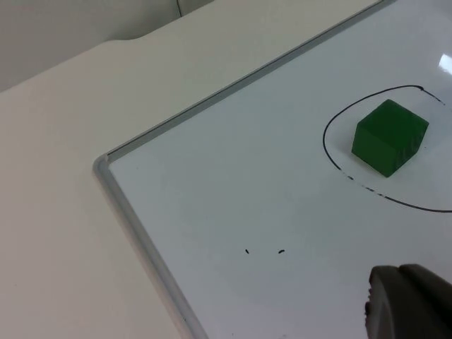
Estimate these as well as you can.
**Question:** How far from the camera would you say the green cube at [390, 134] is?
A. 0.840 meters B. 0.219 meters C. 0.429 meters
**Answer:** C

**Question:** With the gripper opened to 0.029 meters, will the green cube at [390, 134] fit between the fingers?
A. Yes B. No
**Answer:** B

